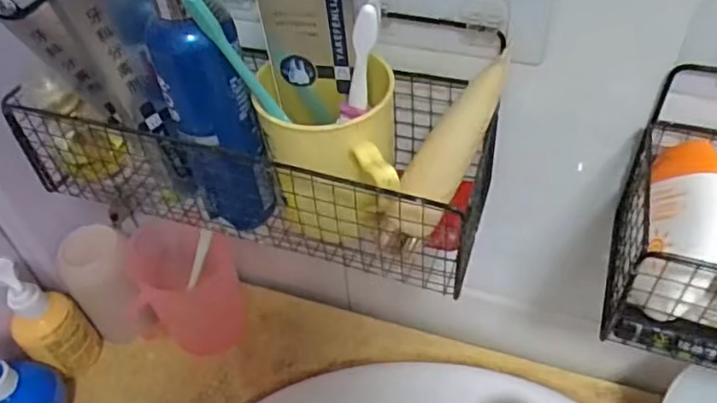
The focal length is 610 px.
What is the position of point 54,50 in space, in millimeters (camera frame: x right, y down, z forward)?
(-177, -88, 358)

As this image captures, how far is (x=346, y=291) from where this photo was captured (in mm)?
607

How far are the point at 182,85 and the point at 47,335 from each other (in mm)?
297

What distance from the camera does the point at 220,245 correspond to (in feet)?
1.792

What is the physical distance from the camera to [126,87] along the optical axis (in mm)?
356

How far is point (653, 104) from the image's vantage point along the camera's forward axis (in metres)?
0.348

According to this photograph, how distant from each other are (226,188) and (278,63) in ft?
0.286

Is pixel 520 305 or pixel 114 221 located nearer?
pixel 520 305

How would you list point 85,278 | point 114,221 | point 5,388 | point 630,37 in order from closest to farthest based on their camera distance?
point 630,37, point 5,388, point 85,278, point 114,221

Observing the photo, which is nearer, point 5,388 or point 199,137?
point 199,137

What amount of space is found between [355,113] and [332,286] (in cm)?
29.1

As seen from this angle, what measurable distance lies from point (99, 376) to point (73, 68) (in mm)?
308

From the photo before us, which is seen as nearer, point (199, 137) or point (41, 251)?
point (199, 137)

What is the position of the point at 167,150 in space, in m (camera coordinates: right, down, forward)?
(-0.122, -0.033, 0.391)

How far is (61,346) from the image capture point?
532mm

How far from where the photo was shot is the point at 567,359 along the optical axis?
54.7 centimetres

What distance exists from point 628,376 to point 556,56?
1.046ft

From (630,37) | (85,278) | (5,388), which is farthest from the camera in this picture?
(85,278)

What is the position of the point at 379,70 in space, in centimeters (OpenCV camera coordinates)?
(1.3, -8.0, 37.5)

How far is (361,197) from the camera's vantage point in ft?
1.106

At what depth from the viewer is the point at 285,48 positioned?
0.336m

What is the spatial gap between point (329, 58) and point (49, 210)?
349 mm

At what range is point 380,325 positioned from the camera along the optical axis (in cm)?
59.1
